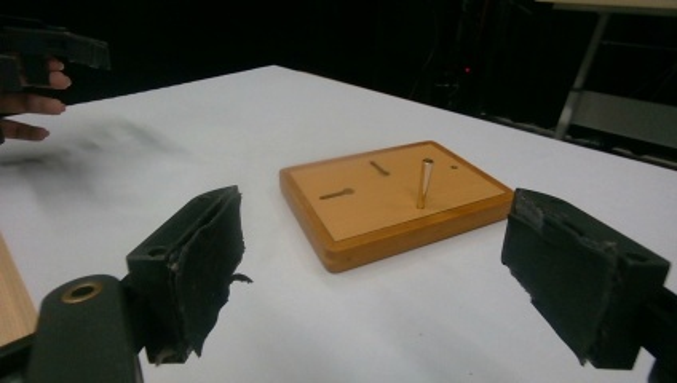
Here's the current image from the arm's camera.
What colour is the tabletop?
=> The tabletop is white.
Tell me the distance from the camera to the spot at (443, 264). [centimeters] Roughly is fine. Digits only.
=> 25
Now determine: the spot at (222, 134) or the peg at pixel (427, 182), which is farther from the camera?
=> spot at (222, 134)
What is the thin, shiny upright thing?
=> It is a metal peg standing in a board.
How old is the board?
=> Can't tell from the photo.
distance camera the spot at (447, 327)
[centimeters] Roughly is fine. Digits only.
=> 20
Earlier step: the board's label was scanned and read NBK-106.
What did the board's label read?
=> The board's label read NBK-106.
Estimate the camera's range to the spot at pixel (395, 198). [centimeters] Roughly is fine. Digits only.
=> 28
